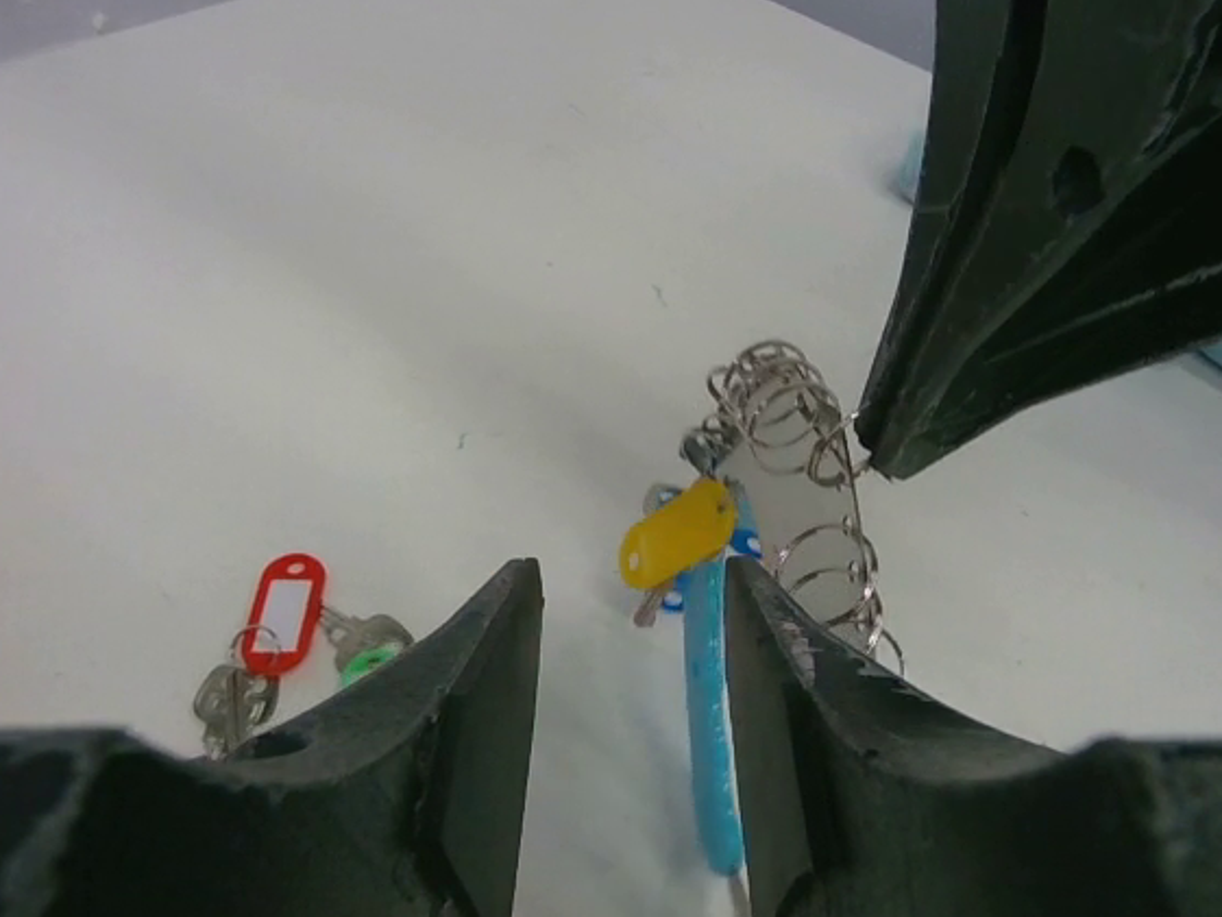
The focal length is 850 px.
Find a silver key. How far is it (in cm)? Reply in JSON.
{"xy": [351, 634], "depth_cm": 29.1}
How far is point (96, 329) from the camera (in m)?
0.366
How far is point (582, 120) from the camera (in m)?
0.527
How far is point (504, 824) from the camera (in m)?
0.104
